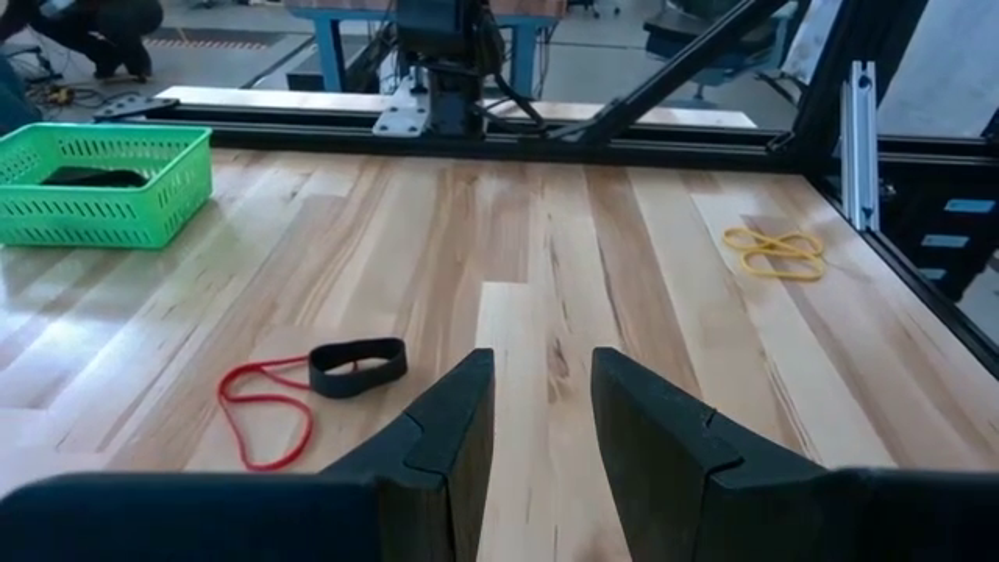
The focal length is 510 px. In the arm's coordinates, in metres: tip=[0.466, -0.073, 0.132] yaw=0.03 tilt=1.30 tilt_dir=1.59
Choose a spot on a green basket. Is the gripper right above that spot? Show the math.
Green basket: pixel (53, 216)
Going straight down, the gripper lands: below the picture
Offset right in the picture ~ -0.326 m
Offset up in the picture ~ 0.239 m
Picture right, in the arm's axes = (cos(yaw), sin(yaw)) = (cos(0.03), sin(0.03)) = (1.000, 0.030)
Picture up, in the arm's axes = (-sin(yaw), cos(yaw)) = (-0.030, 1.000)
Move = offset right * picture right + offset up * picture up = -0.326 * (1.000, 0.030) + 0.239 * (-0.030, 1.000) = (-0.333, 0.229) m
Target = tip + move = (0.466, -0.073) + (-0.333, 0.229) = (0.133, 0.156) m
Length of the move = sqrt((-0.333)**2 + 0.229**2) = 0.404 m
Lined up (within 0.02 m)? 0.404 >= 0.02, so no
